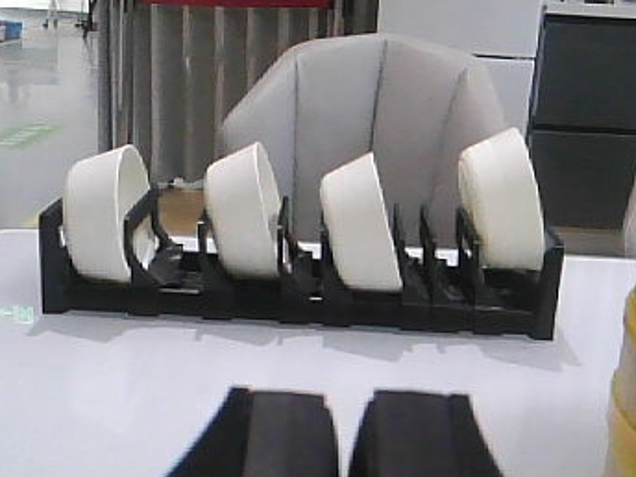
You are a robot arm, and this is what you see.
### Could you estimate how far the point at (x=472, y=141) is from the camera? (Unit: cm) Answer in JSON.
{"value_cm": 143.1}

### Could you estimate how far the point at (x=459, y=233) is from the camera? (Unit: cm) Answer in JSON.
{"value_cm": 78.8}

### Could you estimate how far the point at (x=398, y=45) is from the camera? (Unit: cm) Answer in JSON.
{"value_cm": 154.7}

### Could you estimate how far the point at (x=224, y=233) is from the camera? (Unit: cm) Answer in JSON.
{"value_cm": 70.9}

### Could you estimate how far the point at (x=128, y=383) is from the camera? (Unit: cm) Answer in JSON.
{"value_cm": 60.5}

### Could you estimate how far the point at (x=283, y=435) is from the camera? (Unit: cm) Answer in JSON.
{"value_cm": 10.5}

